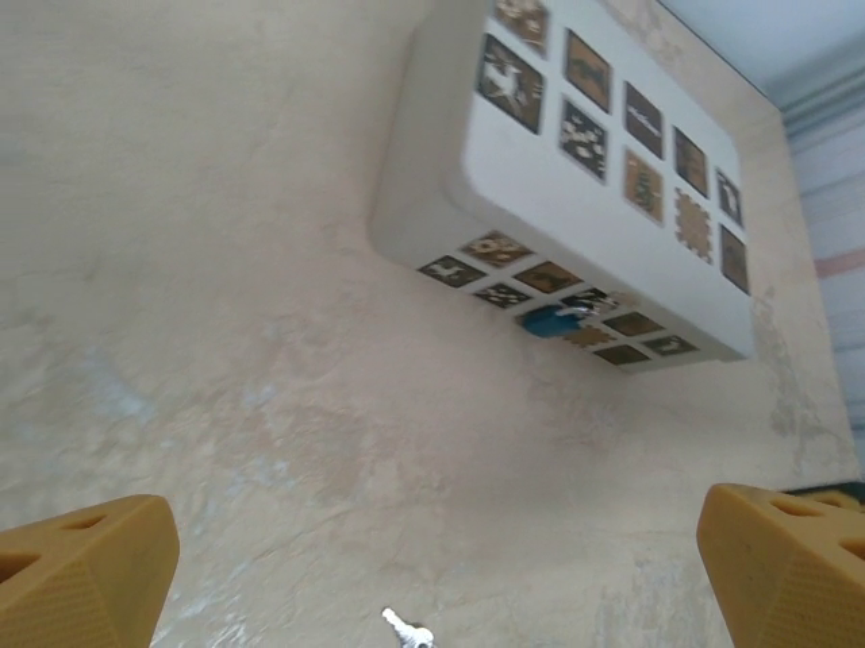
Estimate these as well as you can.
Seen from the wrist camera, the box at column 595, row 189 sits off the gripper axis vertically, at 1.5 centimetres up.
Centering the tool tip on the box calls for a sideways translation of 8.2 centimetres right.
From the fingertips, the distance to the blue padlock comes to 23.0 centimetres.
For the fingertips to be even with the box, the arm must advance 19.8 centimetres.
